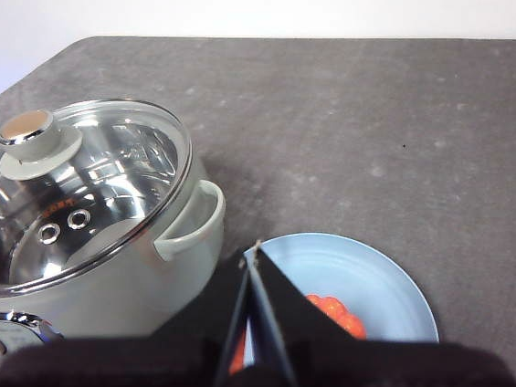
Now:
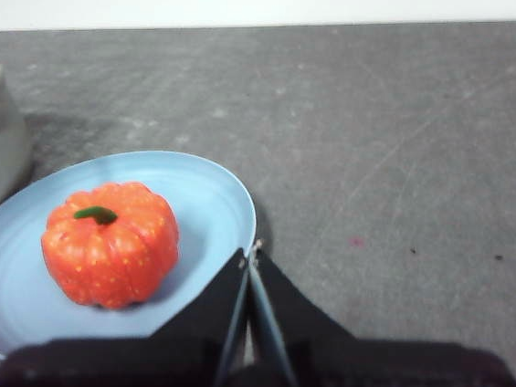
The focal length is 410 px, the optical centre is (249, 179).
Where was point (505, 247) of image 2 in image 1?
out of view
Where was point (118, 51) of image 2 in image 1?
[264, 73]
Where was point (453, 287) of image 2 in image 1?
out of view
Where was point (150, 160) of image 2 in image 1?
[324, 240]
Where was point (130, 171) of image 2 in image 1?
[306, 248]
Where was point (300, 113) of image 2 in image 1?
[465, 180]
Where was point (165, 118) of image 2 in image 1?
[324, 172]
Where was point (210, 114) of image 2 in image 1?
[368, 171]
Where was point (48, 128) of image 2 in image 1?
[221, 176]
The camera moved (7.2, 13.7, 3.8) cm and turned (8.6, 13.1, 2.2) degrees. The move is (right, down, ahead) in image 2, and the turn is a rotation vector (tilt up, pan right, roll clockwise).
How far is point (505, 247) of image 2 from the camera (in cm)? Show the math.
Same point in image 1: out of view, so can't triangulate
Estimated depth ≈ 27.2 cm
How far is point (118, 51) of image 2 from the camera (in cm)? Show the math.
Same point in image 1: (264, 73)
Lens distortion: small
Corrected for the turn = (264, 73) rotated by (-8.6, -13.1, -2.2) degrees = (167, 137)
Shift in y = 137 - 51 = 86 px
Pixels from centre = 137 - 179 = -42 px
Depth = (focal length × move down - pixels from centre × move ahead) / shift = (410 × 13.7 - (-42) × 3.8) / 86 = (5617 - (-159.6)) / 86 = 5776.6 / 86 = 67.2 cm
